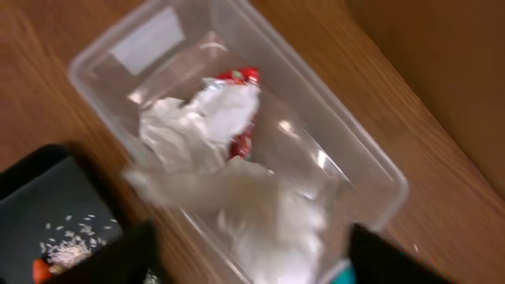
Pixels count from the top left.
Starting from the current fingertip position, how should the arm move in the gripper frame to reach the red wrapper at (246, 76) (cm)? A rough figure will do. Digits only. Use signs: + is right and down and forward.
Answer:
[-1, -1, 24]
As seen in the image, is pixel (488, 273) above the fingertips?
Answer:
no
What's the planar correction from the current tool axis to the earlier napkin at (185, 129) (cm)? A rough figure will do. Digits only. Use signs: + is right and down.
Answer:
[-8, 5]
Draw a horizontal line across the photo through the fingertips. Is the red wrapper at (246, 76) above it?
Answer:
yes
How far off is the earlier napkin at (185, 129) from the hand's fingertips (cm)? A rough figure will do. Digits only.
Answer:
23
